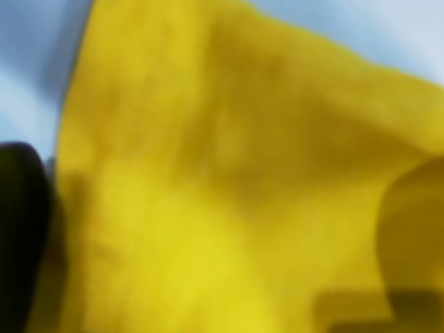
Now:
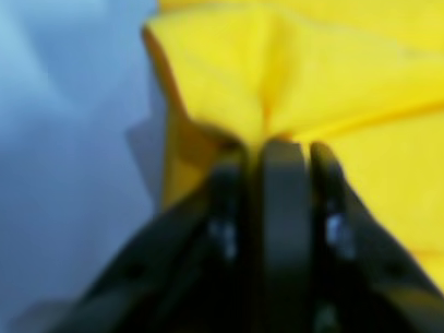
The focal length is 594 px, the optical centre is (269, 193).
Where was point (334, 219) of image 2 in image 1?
on the gripper
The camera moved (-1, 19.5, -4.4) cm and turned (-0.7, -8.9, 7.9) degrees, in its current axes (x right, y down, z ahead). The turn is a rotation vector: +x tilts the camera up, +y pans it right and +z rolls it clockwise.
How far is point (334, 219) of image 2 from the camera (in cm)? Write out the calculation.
Same point in image 1: it moves with the camera, so can't triangulate
Estimated depth ~ 9.5 cm
